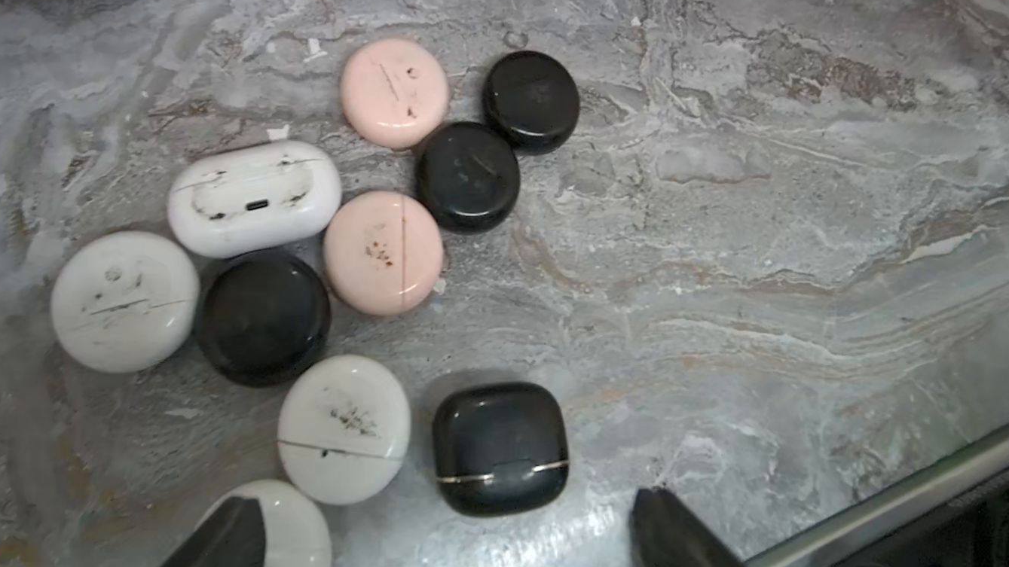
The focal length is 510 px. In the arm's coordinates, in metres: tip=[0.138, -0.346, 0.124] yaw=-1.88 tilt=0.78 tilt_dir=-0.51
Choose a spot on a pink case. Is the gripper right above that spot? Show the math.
Pink case: at (381, 239)
Going straight down, the gripper lands at: (396, 450)
Error right in the image ≈ -0.009 m
Error up in the image ≈ 0.074 m
Image right, in the arm's axes = (cos(yaw), sin(yaw)) = (cos(-1.88), sin(-1.88)) = (-0.304, -0.953)
Image up, in the arm's axes = (-sin(yaw), cos(yaw)) = (0.953, -0.304)
Move = error right × image right + error up × image up = -0.009 × (-0.304, -0.953) + 0.074 × (0.953, -0.304) = (0.073, -0.014) m
Target = tip + move = (0.138, -0.346) + (0.073, -0.014) = (0.211, -0.360) m
Length of the move = √(0.073² + (-0.014)²) = 0.074 m
Lined up (within 0.02 m)? 0.074 ≥ 0.02, so no
